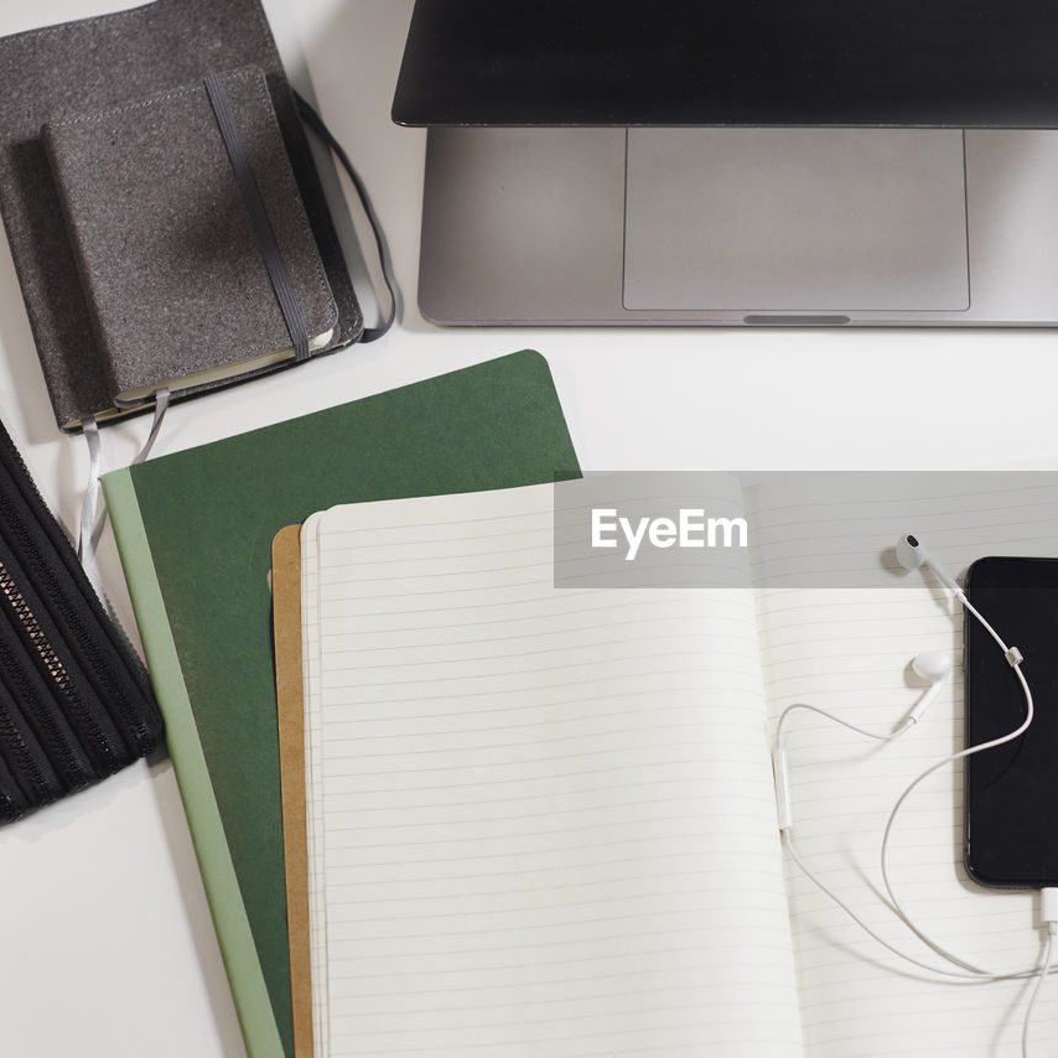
The span of the gray felt notebook @ (186, 237) from edge to edge is 10.6 cm.
In this image, the depth of the gray felt notebook @ (186, 237) is roughly 81.0 cm.
